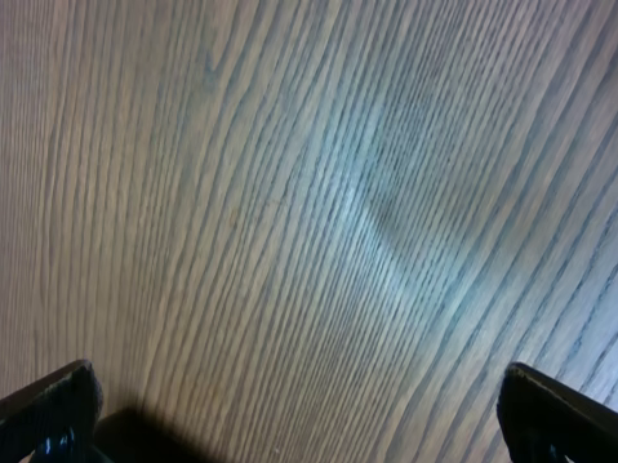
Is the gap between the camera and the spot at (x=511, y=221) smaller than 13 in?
yes
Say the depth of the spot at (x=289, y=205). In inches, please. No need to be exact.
Close to 9 in.
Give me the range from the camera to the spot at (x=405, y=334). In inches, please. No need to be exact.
It's about 8 in away.
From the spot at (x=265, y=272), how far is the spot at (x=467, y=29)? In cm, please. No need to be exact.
Approximately 16 cm.
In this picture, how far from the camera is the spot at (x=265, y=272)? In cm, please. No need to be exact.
It's roughly 24 cm from the lens.
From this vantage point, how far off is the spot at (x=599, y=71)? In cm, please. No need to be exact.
It's 16 cm away.
